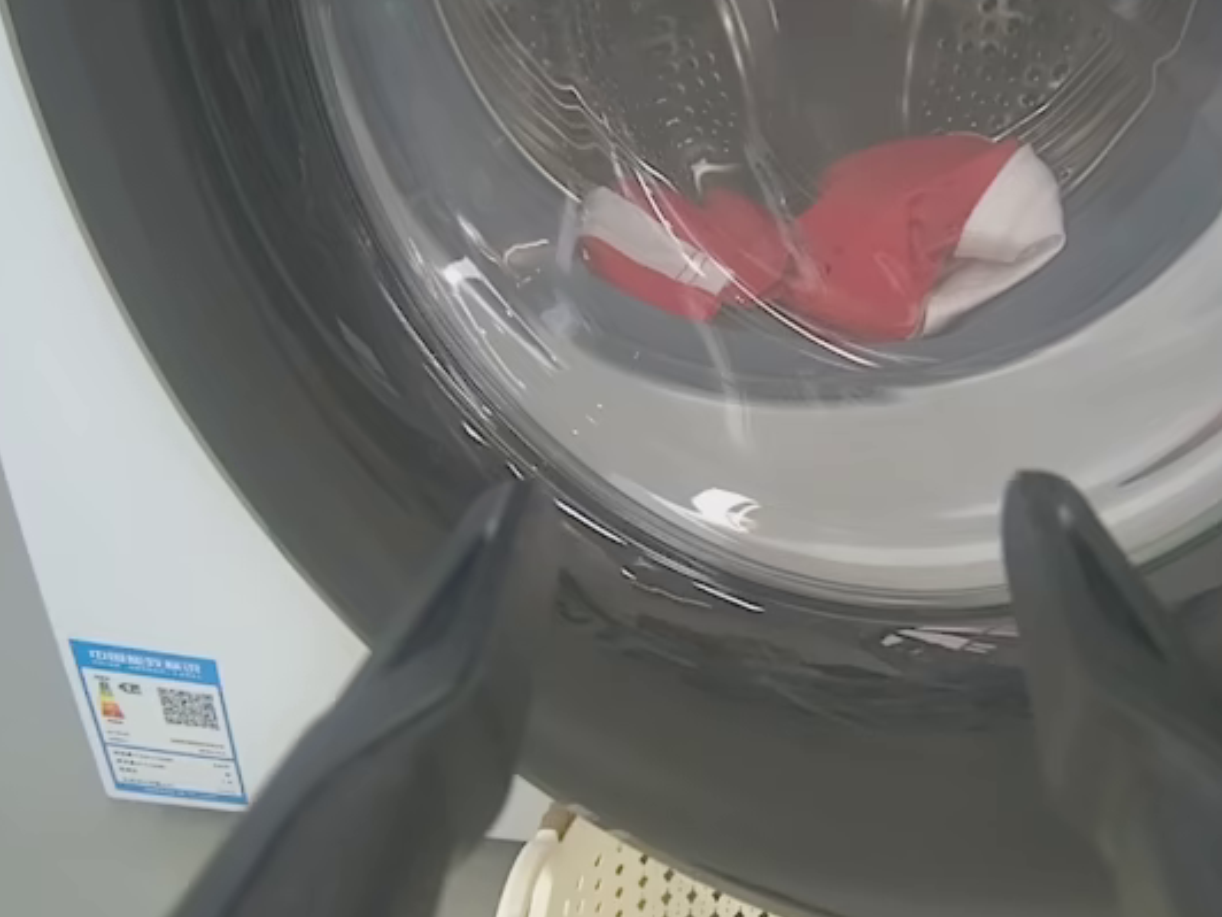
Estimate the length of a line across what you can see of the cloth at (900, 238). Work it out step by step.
Actual size ≈ 18.0 cm
Opposite edges: (616, 286), (1063, 212)
Size in the image = √((1063 − 616)² + (286 − 212)²) = 453 px
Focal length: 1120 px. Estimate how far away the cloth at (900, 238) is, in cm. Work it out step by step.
Depth = focal length × actual size ÷ size in the image = 1120 × 18.0 ÷ 453 = 44.5 cm
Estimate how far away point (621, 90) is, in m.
0.43
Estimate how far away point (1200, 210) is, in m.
0.40
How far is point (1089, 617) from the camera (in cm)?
7.8
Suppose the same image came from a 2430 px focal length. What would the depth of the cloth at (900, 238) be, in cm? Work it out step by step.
Depth = focal length × actual size ÷ size in the image = 2430 × 18.0 ÷ 453 = 96.6 cm
